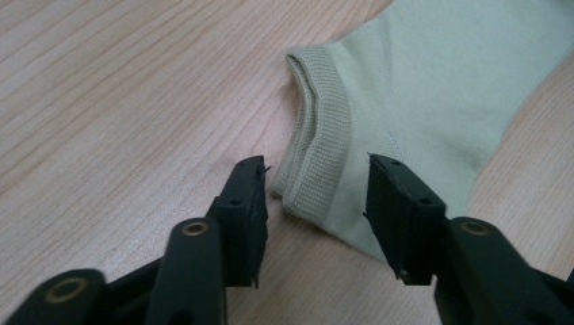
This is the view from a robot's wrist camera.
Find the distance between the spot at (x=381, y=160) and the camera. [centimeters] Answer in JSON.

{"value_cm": 9.0}

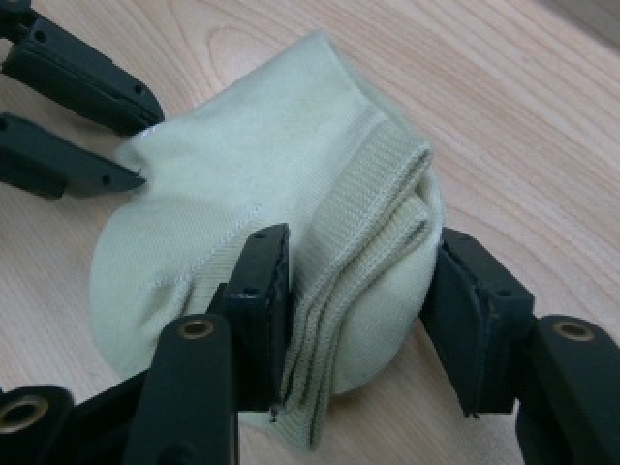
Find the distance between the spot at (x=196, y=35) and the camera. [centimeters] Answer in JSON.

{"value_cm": 15.4}

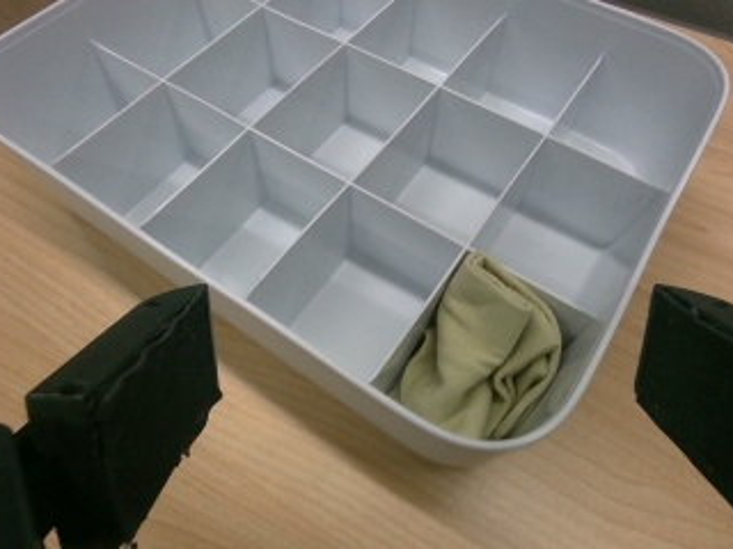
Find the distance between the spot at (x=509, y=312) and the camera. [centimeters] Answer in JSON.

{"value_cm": 19.1}

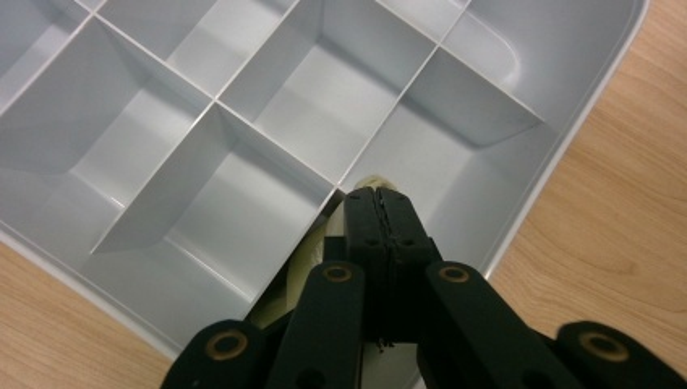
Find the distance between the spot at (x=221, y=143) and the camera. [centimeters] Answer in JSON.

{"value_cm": 17.5}

